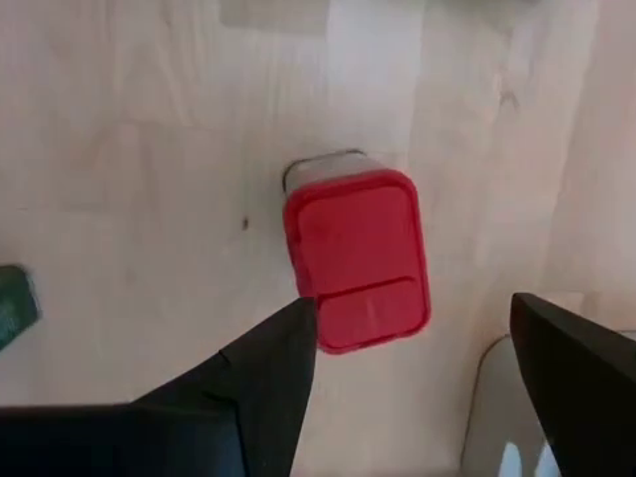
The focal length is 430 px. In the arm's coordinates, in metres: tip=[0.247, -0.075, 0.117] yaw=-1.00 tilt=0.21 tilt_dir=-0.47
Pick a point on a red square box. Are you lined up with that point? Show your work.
Red square box: at (355, 259)
Spot straight below the gripper: (377, 261)
Gap right in the picture ≈ -0.008 m
Gap up in the picture ≈ 0.002 m
Picture right, in the arm's axes = (cos(yaw), sin(yaw)) = (cos(-1.00), sin(-1.00)) = (0.540, -0.841)
Picture up, in the arm's axes = (-sin(yaw), cos(yaw)) = (0.841, 0.540)
Move = gap right · picture right + gap up · picture up = -0.008 · (0.540, -0.841) + 0.002 · (0.841, 0.540) = (-0.003, 0.008) m
Target = tip + move = (0.247, -0.075) + (-0.003, 0.008) = (0.244, -0.067) m
Distance to move = √((-0.003)² + 0.008²) = 0.009 m
Lined up (within 0.02 m)? 0.009 < 0.02, so yes
